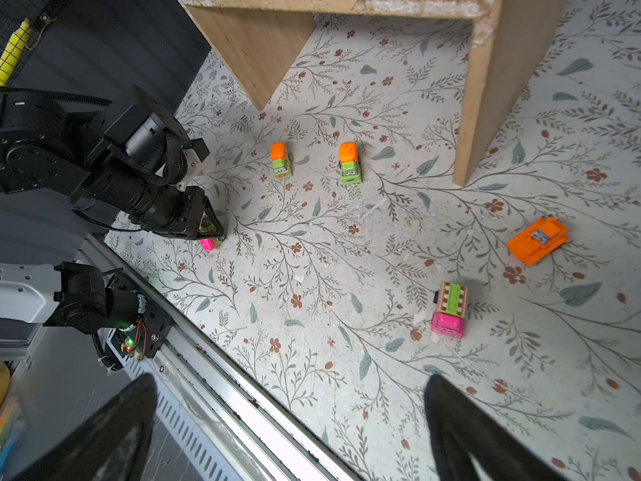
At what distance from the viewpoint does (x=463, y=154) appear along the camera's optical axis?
295 millimetres

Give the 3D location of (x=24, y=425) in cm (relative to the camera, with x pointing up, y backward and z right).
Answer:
(-35.6, -49.3, -60.5)

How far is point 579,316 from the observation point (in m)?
0.282

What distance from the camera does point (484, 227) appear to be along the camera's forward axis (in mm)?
331

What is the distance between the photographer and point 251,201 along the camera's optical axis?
0.465m

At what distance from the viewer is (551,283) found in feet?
0.971

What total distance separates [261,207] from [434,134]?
0.279 m

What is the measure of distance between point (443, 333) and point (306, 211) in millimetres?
233

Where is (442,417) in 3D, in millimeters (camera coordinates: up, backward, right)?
(-52, -91, 38)

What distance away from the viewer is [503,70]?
23.4cm

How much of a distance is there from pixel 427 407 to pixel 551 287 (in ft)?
0.890

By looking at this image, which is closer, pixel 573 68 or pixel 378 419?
pixel 378 419

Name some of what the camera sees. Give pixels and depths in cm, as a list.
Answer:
- orange vehicle (538, 241): 28.7 cm

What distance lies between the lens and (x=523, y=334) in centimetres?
29.1

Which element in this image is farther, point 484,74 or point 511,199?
point 511,199

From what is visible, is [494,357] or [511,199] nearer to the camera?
[494,357]

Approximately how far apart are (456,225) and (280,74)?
417 mm

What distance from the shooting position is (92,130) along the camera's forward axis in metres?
0.253
